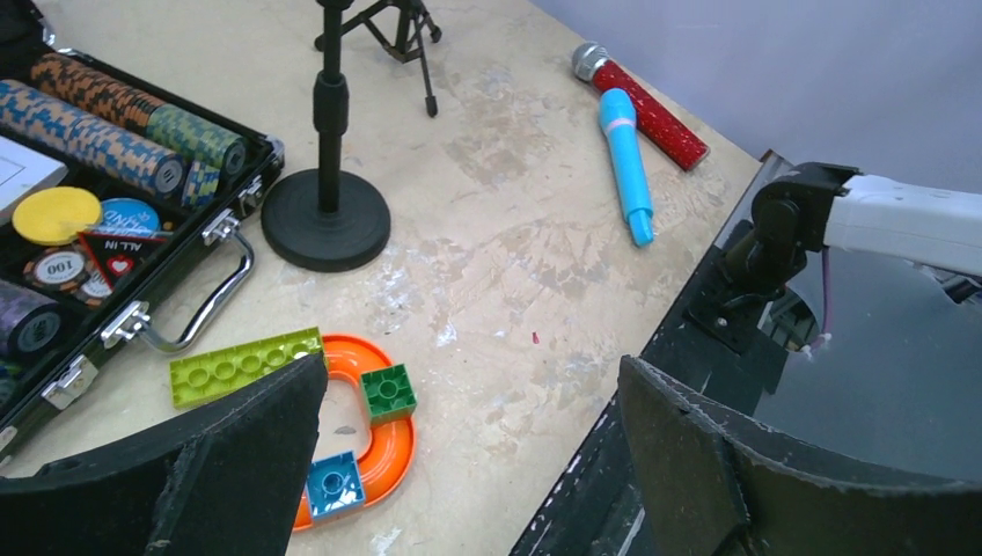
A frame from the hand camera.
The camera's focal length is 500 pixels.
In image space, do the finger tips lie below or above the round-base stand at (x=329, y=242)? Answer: Below
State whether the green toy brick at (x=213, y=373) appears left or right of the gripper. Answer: Left
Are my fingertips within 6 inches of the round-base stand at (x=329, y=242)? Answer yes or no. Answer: No
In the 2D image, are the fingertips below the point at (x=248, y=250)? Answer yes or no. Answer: Yes
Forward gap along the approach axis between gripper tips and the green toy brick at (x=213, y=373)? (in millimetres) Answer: 92 millimetres
